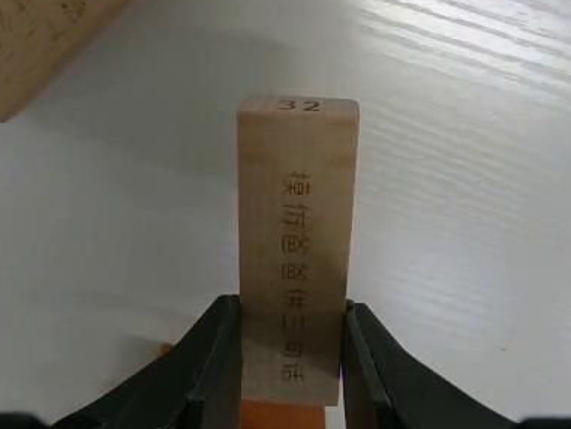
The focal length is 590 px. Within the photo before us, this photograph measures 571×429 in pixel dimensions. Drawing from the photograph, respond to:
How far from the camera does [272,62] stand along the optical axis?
162 mm

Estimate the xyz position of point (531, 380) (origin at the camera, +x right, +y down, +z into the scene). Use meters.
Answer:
(0.088, 0.059, 0.207)

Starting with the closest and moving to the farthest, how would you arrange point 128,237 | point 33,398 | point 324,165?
point 324,165 < point 128,237 < point 33,398

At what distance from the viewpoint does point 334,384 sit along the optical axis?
13.9 cm

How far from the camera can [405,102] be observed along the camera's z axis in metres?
0.166

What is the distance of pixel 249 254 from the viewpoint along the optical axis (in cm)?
12.6

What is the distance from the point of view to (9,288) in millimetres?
192

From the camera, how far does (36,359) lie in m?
0.204

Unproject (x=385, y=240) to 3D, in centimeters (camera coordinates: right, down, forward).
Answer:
(3.1, 0.8, 18.4)

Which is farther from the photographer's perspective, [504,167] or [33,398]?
[33,398]

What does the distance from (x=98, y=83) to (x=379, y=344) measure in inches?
4.24

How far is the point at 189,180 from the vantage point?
17.6 centimetres

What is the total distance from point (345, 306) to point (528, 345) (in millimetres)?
102

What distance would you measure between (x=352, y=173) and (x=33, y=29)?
89 mm

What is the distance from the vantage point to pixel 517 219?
0.593 ft

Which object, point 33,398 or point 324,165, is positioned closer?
point 324,165

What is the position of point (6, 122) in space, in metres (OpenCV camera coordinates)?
(-0.079, -0.026, 0.169)

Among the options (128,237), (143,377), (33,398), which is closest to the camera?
(143,377)

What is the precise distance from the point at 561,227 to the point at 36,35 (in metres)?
0.159

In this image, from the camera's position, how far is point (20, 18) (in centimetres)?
14.6

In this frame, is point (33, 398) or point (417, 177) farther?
point (33, 398)

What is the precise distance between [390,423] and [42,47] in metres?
0.126

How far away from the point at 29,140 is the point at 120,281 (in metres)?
0.051
